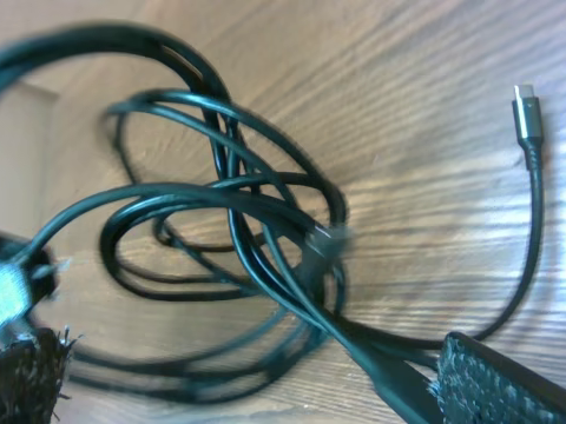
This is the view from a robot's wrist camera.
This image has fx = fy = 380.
Q: What's the range from the camera to pixel (195,42), in mm? No need to be exact. Leave out the unit.
A: 459
Q: What's nearer the camera in this picture, pixel (32,348) or pixel (72,42)?
A: pixel (32,348)
Q: Give me the depth of pixel (37,121). Report lengths in mm. No need to be exact. Leave out the unit.
A: 859
Q: What's the distance to pixel (422,173) from the camera position, in mm? No need to be exact. Leave out the unit.
A: 252
Q: For this image, determine the depth of pixel (504,88). Report lengths in mm. No need to be exact. Leave out the unit.
A: 226
Q: Could you check if pixel (484,338) is closer to the camera than 90 millimeters?
A: no
